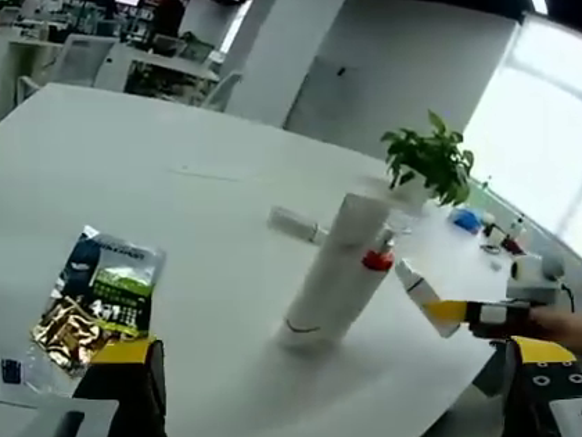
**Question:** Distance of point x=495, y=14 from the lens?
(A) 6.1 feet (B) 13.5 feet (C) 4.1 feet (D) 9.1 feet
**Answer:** A

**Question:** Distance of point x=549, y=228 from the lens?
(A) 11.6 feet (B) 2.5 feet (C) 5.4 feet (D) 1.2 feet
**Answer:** C

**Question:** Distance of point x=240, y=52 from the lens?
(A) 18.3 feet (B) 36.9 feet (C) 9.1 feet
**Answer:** C

